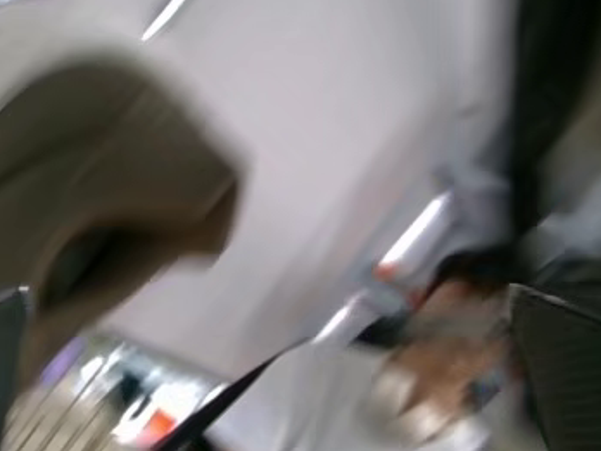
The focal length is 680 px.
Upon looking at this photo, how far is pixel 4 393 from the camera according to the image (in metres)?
0.088

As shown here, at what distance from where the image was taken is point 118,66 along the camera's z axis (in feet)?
0.674

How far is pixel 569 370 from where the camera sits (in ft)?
0.302

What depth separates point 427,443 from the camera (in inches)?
36.90

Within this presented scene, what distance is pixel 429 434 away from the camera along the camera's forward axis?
91.1cm

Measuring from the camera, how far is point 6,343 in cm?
8.9

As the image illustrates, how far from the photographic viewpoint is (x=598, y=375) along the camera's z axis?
8.5 centimetres

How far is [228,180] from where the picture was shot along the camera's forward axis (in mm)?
217

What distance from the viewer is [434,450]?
3.107ft
